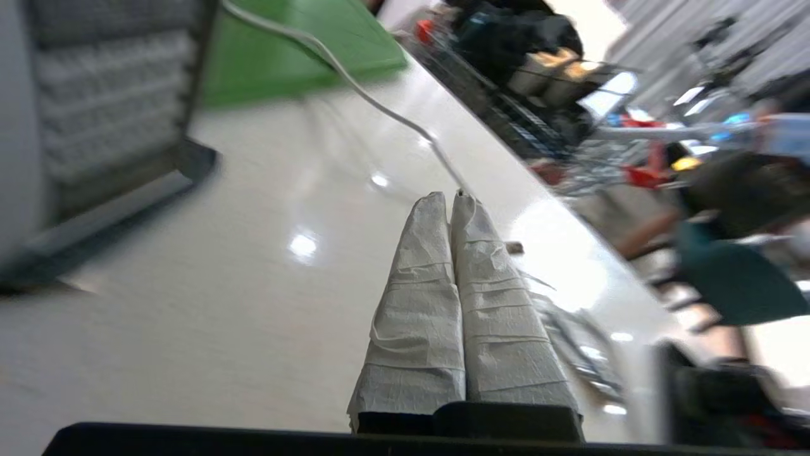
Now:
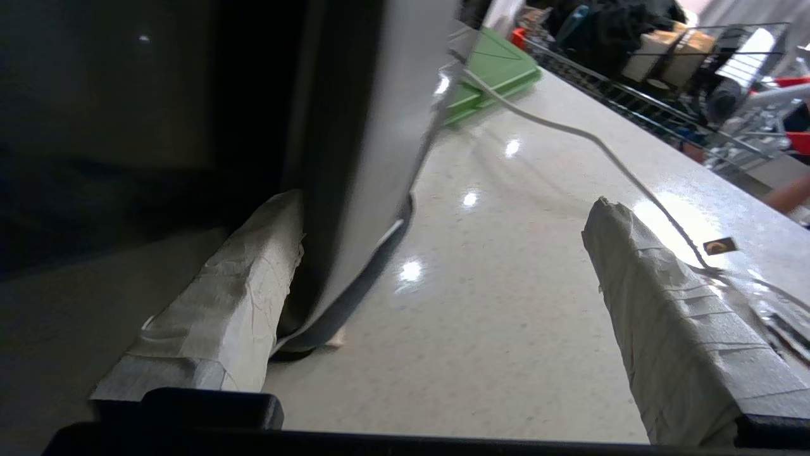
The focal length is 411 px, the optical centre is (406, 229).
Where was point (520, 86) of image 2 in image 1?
[383, 72]
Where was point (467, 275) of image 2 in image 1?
[261, 241]
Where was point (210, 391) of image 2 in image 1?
on the gripper
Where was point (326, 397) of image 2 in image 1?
[51, 340]
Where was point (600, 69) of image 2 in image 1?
[491, 77]
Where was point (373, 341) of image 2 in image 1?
[130, 291]
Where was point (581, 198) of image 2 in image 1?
[411, 190]
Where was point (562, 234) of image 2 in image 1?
[381, 219]
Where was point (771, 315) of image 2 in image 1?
[544, 313]
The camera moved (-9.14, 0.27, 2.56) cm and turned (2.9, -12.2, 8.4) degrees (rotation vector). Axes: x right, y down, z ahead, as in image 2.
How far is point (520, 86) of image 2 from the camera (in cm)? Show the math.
Match in image 1: (383, 72)
Lens distortion: small
With the camera's turn undone = (383, 72) rotated by (-2.9, 12.2, -8.4) degrees = (449, 93)
Parallax in x = 449 - 520 = -71 px
Pixels from centre = 449 - 406 = 43 px
Depth = (focal length × move right - pixels from centre × move ahead) / parallax = (411 × (-9.14) - 43 × 2.56) / (-71) = (-3756.54 - 110.08) / (-71) = -3866.62 / (-71) = 54.5 cm
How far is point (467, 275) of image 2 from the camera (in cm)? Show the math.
Match in image 1: (261, 241)
Lens distortion: small
With the camera's turn undone = (261, 241) rotated by (-2.9, 12.2, -8.4) degrees = (358, 275)
Parallax in x = 358 - 467 = -109 px
Pixels from centre = 358 - 406 = -48 px
Depth = (focal length × move right - pixels from centre × move ahead) / parallax = (411 × (-9.14) - (-48) × 2.56) / (-109) = (-3756.54 - (-122.88)) / (-109) = -3633.66 / (-109) = 33.3 cm
